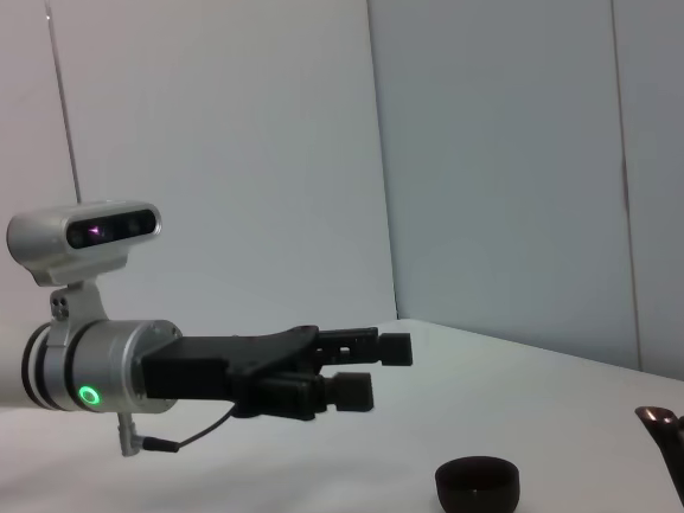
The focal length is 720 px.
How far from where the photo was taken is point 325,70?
94.3 centimetres

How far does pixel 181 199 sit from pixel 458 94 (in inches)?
13.91

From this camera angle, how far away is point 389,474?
519 mm

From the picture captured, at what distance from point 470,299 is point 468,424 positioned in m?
0.326

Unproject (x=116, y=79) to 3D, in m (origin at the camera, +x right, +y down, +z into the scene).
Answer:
(-0.252, -0.198, 0.817)

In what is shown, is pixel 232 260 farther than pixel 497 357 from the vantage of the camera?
Yes

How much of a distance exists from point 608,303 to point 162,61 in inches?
22.12

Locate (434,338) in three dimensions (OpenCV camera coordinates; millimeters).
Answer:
(116, 103, 899)

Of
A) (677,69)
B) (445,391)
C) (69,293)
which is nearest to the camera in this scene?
(69,293)

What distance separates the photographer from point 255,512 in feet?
1.591

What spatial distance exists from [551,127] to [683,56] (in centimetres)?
15.8

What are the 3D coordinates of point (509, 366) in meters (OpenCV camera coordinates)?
(0.174, 0.115, 0.742)

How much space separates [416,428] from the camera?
60.0 cm

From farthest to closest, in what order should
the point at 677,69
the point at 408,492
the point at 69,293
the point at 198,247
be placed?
the point at 198,247 → the point at 677,69 → the point at 408,492 → the point at 69,293

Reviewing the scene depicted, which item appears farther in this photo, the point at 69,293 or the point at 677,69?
the point at 677,69

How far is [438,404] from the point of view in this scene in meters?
0.651

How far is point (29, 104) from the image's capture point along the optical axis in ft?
2.557

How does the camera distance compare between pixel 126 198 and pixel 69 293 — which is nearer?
pixel 69 293

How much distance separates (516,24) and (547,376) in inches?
14.54

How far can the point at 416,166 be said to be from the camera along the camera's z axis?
3.102 feet

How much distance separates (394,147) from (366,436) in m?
0.487

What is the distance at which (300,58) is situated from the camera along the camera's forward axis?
36.38 inches

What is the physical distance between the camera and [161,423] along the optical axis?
69.1 cm
